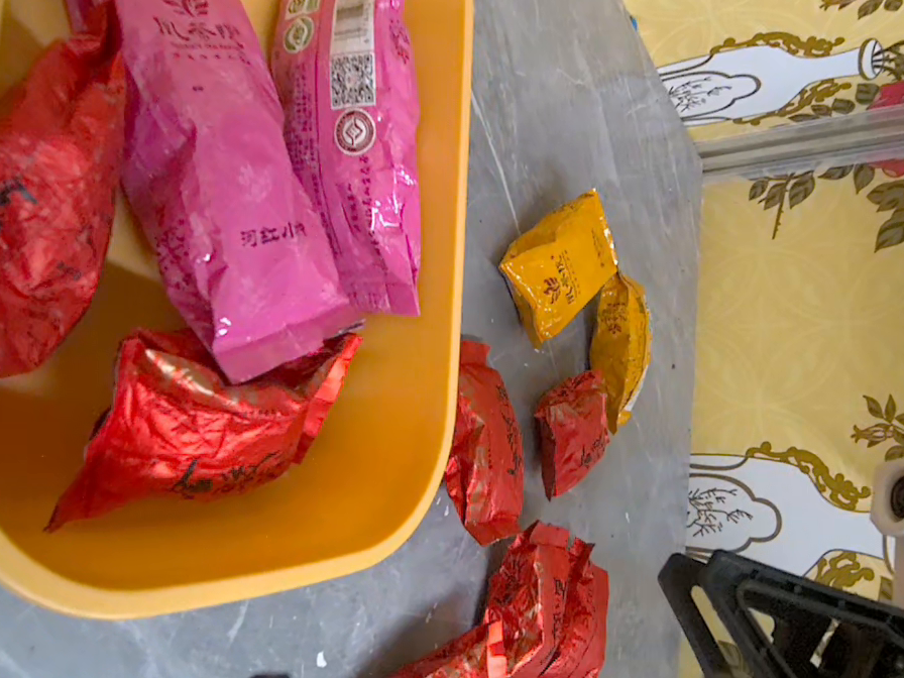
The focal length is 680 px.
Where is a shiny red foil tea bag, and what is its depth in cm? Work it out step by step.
Pixel: (193, 435)
Opposite edges: (183, 331), (217, 497)
Size in the image = sqrt((217 - 183)^2 + (497 - 331)^2) = 169 px
Real size ≈ 4.9 cm
Depth = focal length * real size / size in the image = 680 * 4.9 / 169 = 19.7 cm
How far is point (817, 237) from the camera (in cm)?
82.1
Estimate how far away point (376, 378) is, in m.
0.27
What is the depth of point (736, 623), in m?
0.26
